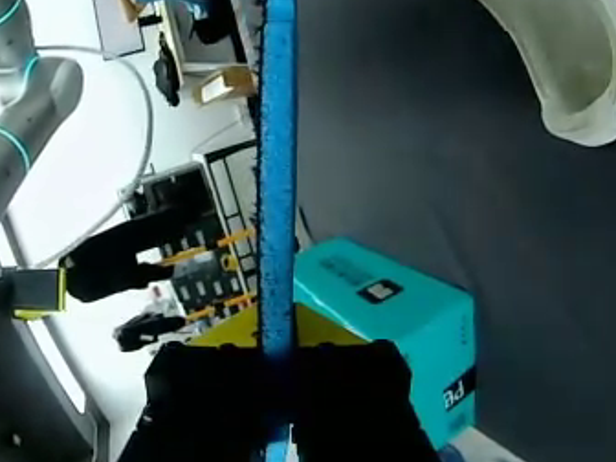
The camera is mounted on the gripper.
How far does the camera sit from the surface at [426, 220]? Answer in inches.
21.5
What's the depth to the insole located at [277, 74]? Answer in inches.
2.4
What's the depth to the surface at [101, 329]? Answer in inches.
125.2
